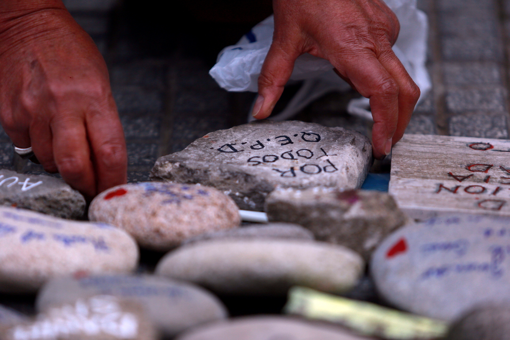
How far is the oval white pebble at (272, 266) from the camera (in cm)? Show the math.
Endpoints: (157, 266), (364, 266)
Real size ≈ 12.6 cm
Size in pixels = 364 - 157 = 207 px
Focal length ≈ 1950 px
Depth = focal length × real size / size in pixels = 1950 × 12.6 / 207 = 118.7 cm
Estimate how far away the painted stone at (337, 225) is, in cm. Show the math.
Endpoints: (276, 188), (388, 234)
Real size ≈ 7.6 cm
Size in pixels = √((388 - 276)² + (234 - 188)²) = 121 px
Depth = focal length × real size / size in pixels = 1950 × 7.6 / 121 = 122.5 cm
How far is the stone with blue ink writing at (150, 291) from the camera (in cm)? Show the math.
Endpoints: (47, 282), (219, 319)
Real size ≈ 10.6 cm
Size in pixels = √((219 - 47)² + (319 - 282)²) = 176 px
Depth = focal length × real size / size in pixels = 1950 × 10.6 / 176 = 117.4 cm
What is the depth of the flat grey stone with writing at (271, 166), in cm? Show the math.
Endpoints: (156, 180), (360, 134)
Real size ≈ 14.1 cm
Size in pixels = √((360 - 156)² + (180 - 134)²) = 209 px
Depth = focal length × real size / size in pixels = 1950 × 14.1 / 209 = 131.6 cm
